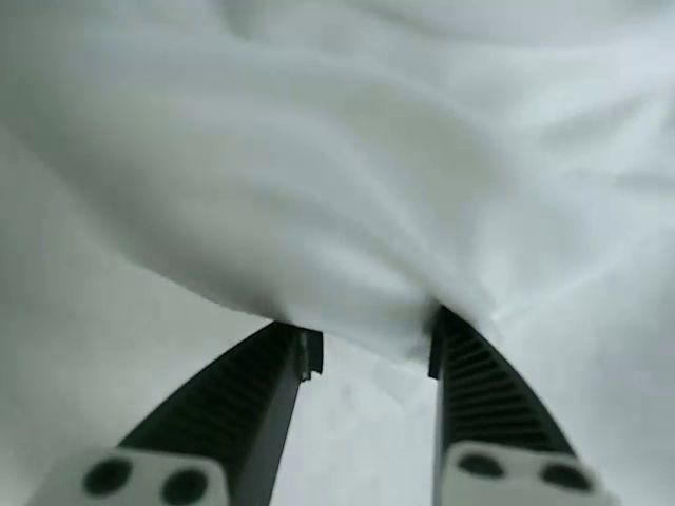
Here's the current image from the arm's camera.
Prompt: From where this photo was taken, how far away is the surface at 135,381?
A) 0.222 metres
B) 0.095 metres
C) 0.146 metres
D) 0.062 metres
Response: C)

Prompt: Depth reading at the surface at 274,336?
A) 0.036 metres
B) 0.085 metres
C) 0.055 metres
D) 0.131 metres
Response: D)

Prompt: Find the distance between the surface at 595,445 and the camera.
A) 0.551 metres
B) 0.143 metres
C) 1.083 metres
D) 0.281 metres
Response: B)

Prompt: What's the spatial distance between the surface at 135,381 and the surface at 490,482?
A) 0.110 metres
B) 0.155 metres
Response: A)

